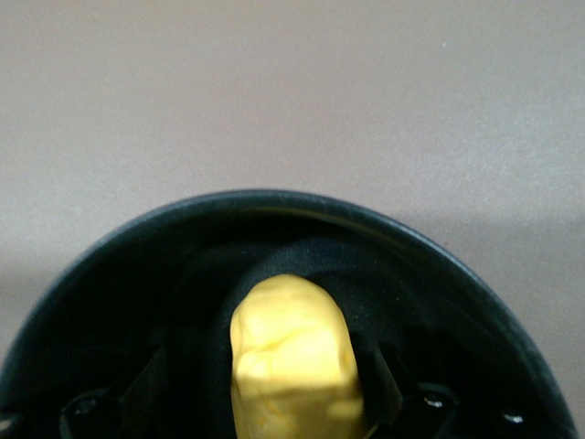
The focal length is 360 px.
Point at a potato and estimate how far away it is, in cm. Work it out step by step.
Position in the image: (293, 360)
Endpoints: (232, 358), (354, 356)
Apparent span = sqrt((354 - 232)^2 + (358 - 356)^2) = 122 px
Real span: about 4.5 cm
Distance = focal length * real span / apparent span = 360 * 4.5 / 122 = 13.3 cm
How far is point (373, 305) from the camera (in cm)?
16.9
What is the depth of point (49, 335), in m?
0.110
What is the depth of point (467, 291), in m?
0.092
